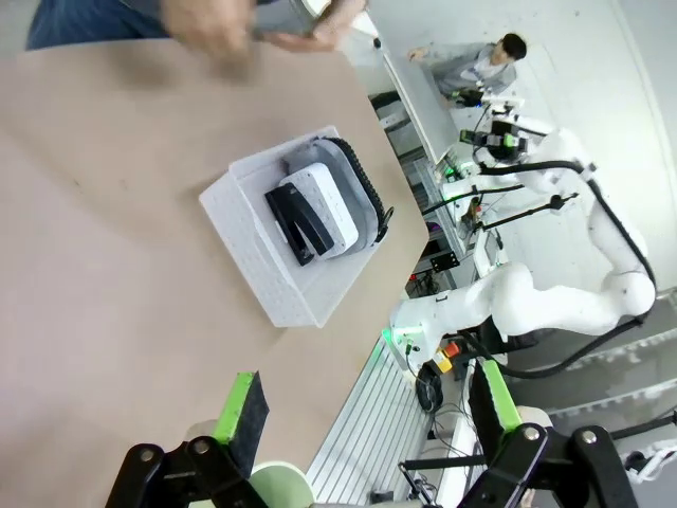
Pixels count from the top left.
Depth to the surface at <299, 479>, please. 243 millimeters.
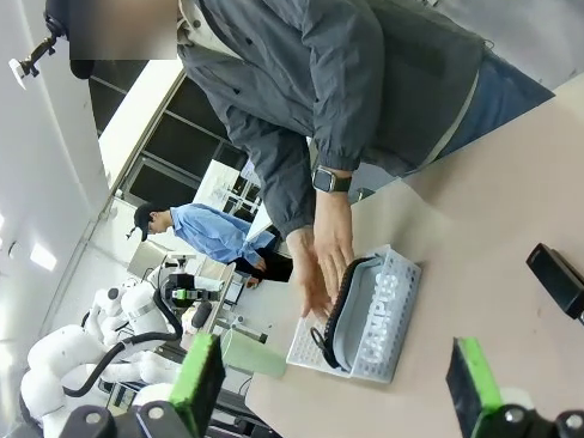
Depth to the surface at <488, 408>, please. 91 millimeters.
